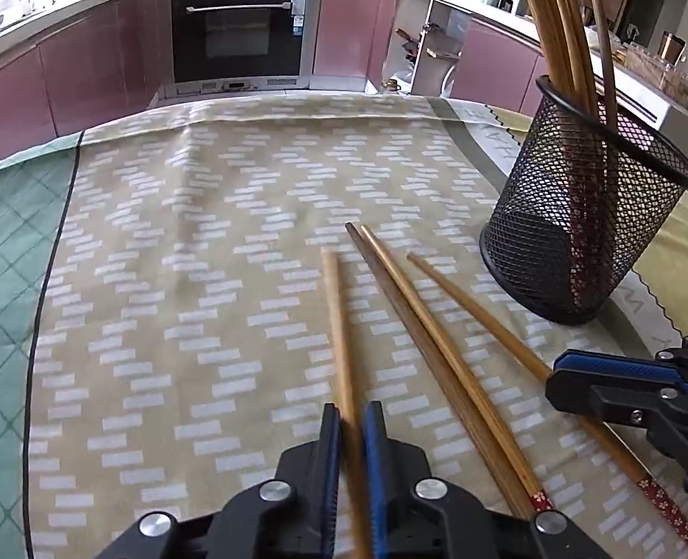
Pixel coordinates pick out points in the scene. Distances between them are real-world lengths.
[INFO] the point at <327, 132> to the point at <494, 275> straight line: 15.4 centimeters
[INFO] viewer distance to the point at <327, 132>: 26.3 centimeters
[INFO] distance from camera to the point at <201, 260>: 17.1 centimeters
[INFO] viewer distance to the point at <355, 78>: 225.1 centimeters
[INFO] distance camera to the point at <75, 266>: 15.9 centimeters
